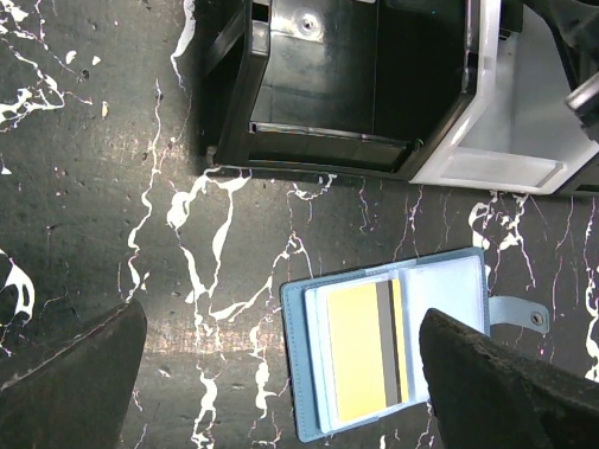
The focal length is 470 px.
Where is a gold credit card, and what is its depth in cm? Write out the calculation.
Pixel: (369, 360)
Edge pixels: (362, 285), (373, 412)
Size in pixels = sqrt((373 - 362)^2 + (412 - 285)^2) = 127 px
Actual size: about 8.6 cm
Distance from the camera = focal length * actual size / size in pixels = 470 * 8.6 / 127 = 31.8 cm
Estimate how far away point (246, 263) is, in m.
0.274
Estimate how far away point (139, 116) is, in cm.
24.4
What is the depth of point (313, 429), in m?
0.298
